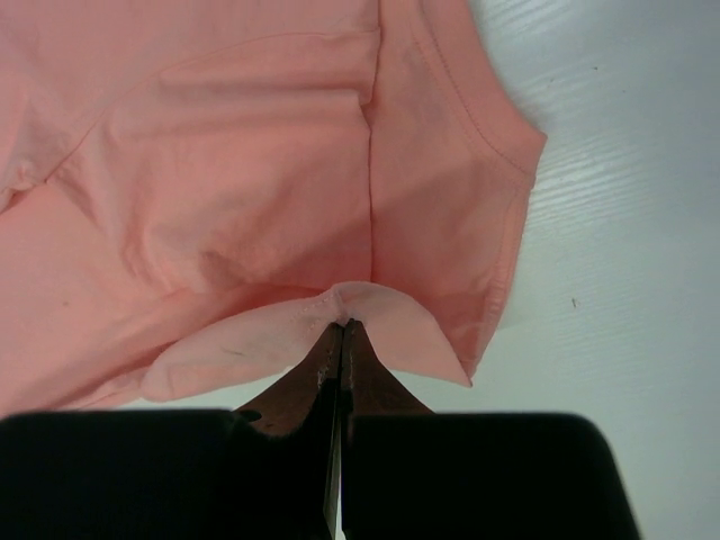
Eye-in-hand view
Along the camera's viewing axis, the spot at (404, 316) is 22.6 cm out.
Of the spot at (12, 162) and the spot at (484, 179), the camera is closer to the spot at (484, 179).
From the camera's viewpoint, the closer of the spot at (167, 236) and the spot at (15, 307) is the spot at (167, 236).
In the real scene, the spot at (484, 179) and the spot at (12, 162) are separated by 28.8 cm, point to point.
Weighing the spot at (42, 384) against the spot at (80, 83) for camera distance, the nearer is the spot at (80, 83).
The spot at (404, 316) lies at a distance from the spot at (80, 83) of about 22.3 cm.
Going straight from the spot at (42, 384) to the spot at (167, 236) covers 21.0 cm.
